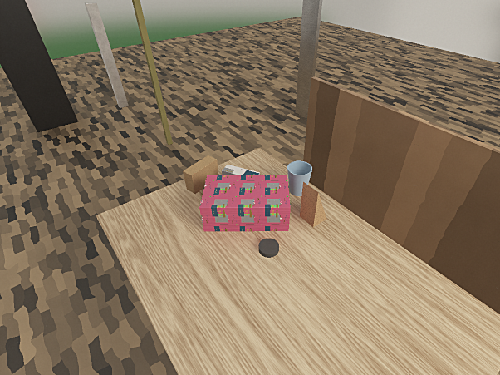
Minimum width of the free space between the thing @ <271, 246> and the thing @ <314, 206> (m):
0.122
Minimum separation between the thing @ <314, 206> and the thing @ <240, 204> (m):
0.036
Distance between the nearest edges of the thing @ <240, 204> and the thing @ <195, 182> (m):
0.054
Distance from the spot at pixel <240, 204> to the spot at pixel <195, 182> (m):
0.223
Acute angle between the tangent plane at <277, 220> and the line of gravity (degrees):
0
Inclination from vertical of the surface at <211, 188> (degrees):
90
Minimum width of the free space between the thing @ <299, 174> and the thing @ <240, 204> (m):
0.017
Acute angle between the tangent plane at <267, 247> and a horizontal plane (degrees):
0
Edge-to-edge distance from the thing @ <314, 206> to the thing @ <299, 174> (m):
0.064
